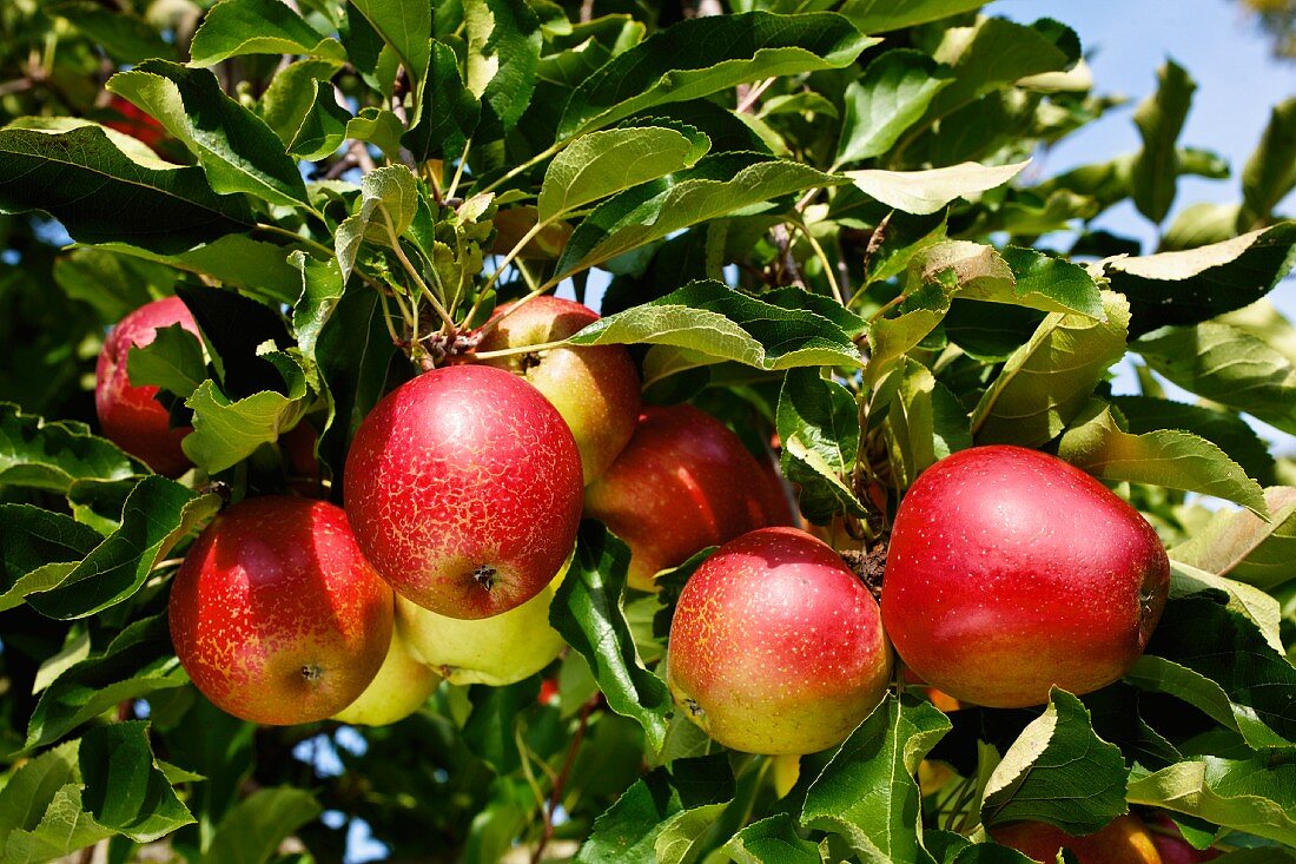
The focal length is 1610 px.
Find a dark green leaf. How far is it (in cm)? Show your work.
Pixel: (609, 630)
Edges: (581, 526), (653, 749)
Size in the image = sqrt((653 - 581)^2 + (749 - 526)^2) = 234 px
Real size: about 6.8 cm
Distance = focal length * real size / size in the image = 1610 * 6.8 / 234 = 46.8 cm
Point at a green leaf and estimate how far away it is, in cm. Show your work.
Pixel: (709, 61)
Edges: (569, 100), (875, 40)
Size in the image = sqrt((875 - 569)^2 + (100 - 40)^2) = 312 px
Real size: about 9.7 cm
Distance = focal length * real size / size in the image = 1610 * 9.7 / 312 = 50.1 cm
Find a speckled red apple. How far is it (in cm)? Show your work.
Pixel: (1020, 579)
Edges: (888, 561), (1163, 600)
Size in the image = sqrt((1163 - 888)^2 + (600 - 561)^2) = 278 px
Real size: about 7.3 cm
Distance = focal length * real size / size in the image = 1610 * 7.3 / 278 = 42.3 cm
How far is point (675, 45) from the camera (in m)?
0.499
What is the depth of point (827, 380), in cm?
46.0
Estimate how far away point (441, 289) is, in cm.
46.1
